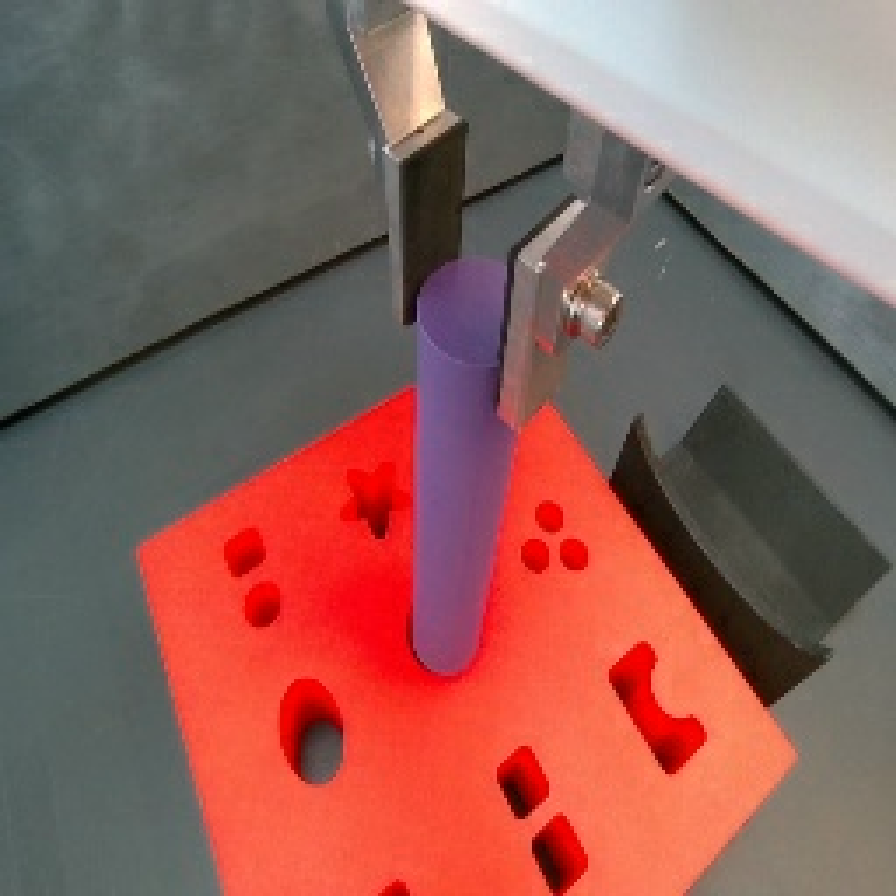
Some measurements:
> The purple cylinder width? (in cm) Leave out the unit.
2.8
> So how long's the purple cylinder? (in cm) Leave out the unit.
14.4
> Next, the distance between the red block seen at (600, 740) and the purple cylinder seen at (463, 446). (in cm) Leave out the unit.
14.3
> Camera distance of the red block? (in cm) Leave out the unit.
24.1
